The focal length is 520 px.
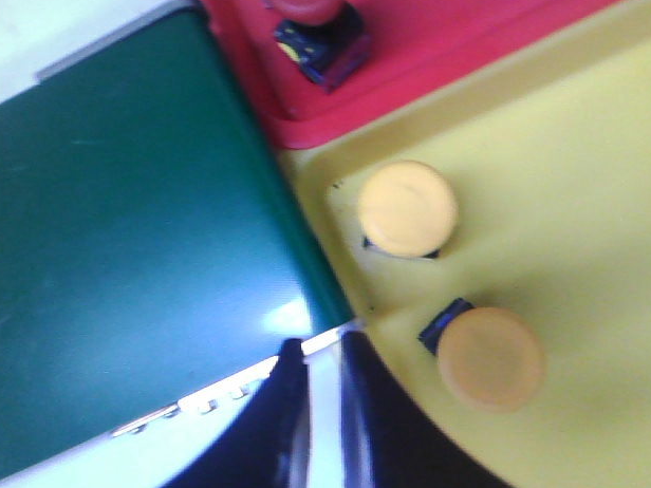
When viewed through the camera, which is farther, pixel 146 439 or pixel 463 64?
pixel 146 439

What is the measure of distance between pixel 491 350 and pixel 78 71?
8.06 inches

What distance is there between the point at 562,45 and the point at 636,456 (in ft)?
0.66

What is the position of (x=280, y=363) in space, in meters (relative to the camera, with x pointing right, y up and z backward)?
(-0.008, -0.022, -0.098)

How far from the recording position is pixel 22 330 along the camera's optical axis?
0.22 meters

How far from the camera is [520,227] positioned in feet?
0.88

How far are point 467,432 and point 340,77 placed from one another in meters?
0.19

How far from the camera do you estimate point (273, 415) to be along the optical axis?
0.265 ft

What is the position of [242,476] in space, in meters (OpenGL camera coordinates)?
(-0.010, -0.029, -0.065)

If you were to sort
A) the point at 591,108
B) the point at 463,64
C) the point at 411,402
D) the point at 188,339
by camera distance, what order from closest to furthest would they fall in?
the point at 411,402 → the point at 188,339 → the point at 463,64 → the point at 591,108

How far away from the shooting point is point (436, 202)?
19.9cm

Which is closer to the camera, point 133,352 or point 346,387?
point 133,352

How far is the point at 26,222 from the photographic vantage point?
222 millimetres

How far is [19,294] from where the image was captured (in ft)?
0.72

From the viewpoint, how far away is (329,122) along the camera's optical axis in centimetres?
25.4

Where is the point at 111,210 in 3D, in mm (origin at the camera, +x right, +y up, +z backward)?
(-90, 14, -220)

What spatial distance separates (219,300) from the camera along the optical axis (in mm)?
212

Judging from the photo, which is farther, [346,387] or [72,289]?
[346,387]

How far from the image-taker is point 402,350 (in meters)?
0.27

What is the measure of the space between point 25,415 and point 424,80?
0.750 feet

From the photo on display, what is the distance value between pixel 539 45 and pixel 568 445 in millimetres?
192

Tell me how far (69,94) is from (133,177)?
47 mm

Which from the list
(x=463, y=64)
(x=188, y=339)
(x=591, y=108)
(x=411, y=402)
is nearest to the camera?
(x=411, y=402)
